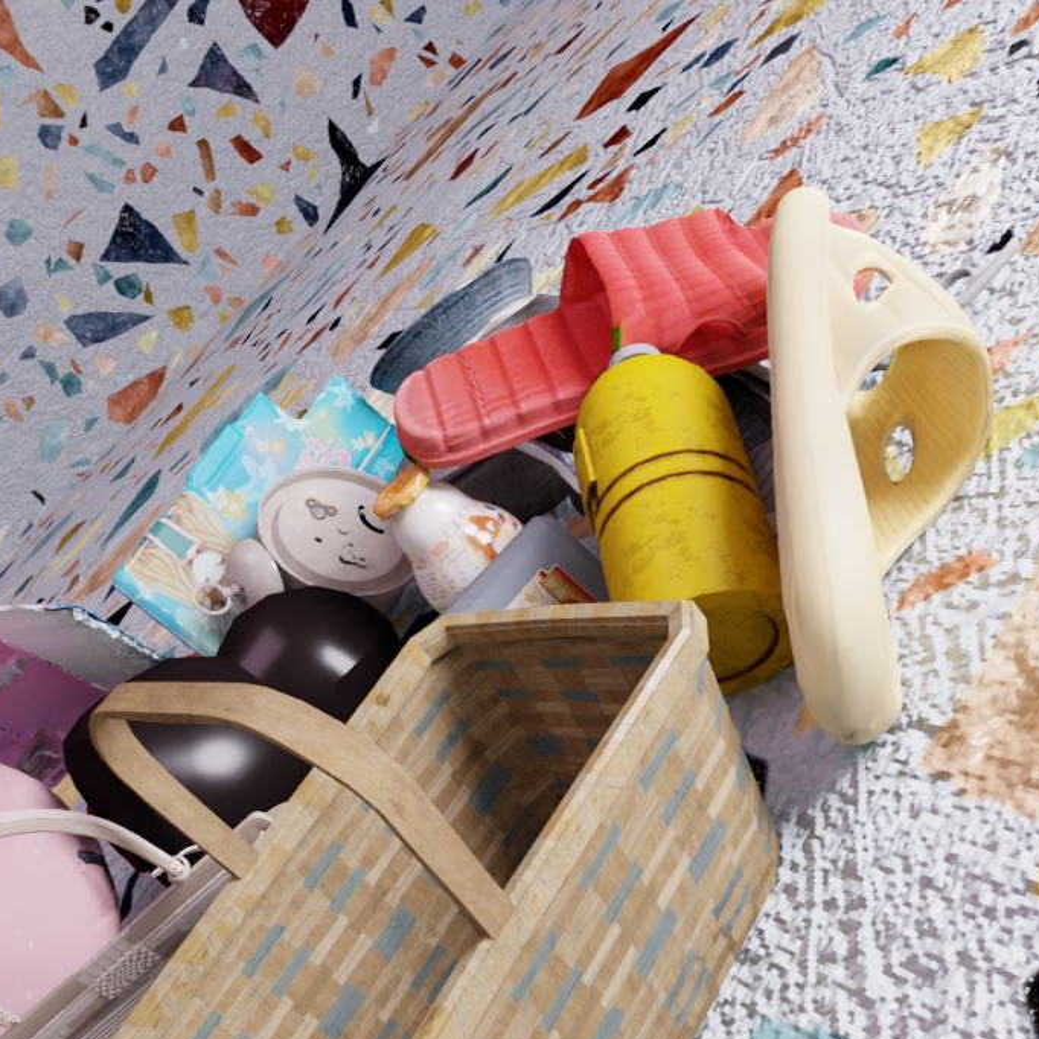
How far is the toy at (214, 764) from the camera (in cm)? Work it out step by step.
Opposite edges: (90, 809), (395, 629)
Actual size ≈ 18.9 cm
Size in pixels = sqrt((395 - 90)^2 + (809 - 629)^2) = 354 px
Focal length ≈ 1400 px
Distance = focal length * actual size / size in pixels = 1400 * 18.9 / 354 = 74.7 cm
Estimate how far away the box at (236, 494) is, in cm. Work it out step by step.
Opposite edges: (142, 609), (361, 394)
Actual size ≈ 20.3 cm
Size in pixels = sqrt((361 - 142)^2 + (609 - 394)^2) = 307 px
Distance = focal length * actual size / size in pixels = 1400 * 20.3 / 307 = 92.6 cm
